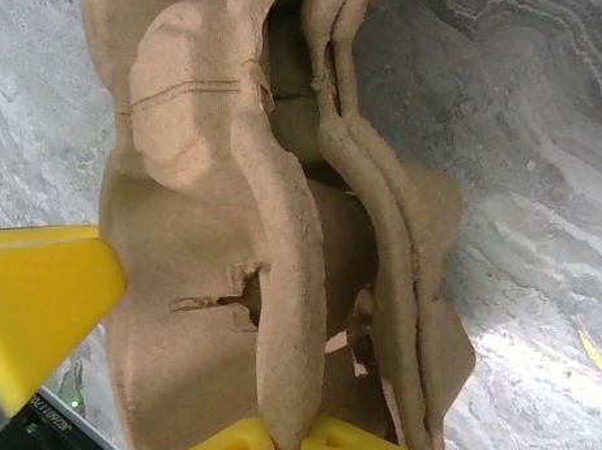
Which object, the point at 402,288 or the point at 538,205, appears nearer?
the point at 402,288

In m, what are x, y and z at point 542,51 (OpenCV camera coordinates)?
(0.063, -0.045, 0.138)

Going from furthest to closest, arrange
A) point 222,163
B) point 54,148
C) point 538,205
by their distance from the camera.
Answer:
point 54,148 → point 538,205 → point 222,163

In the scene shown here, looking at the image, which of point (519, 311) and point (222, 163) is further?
point (519, 311)

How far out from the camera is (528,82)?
141 millimetres

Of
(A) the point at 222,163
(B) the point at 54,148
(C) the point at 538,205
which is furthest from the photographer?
(B) the point at 54,148

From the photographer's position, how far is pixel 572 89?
0.136 metres

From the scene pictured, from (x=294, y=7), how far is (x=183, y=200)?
4.9cm

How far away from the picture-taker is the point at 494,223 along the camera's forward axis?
0.504 feet

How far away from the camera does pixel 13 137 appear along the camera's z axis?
0.270 metres

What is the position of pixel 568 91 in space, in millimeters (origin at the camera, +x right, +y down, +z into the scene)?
(70, -35, 137)

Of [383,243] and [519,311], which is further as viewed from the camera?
[519,311]

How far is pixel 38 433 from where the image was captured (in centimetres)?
30.7

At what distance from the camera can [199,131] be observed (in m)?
0.099

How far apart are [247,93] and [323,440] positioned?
2.56 inches

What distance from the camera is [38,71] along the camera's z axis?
24.7cm

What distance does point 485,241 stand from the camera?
0.512ft

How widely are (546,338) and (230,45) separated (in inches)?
4.83

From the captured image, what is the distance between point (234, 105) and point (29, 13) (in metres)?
0.198

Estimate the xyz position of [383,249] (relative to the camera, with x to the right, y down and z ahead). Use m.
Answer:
(0.016, 0.005, 0.102)

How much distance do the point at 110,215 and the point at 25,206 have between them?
185mm

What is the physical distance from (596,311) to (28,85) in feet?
0.864

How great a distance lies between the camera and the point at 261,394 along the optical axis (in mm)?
84
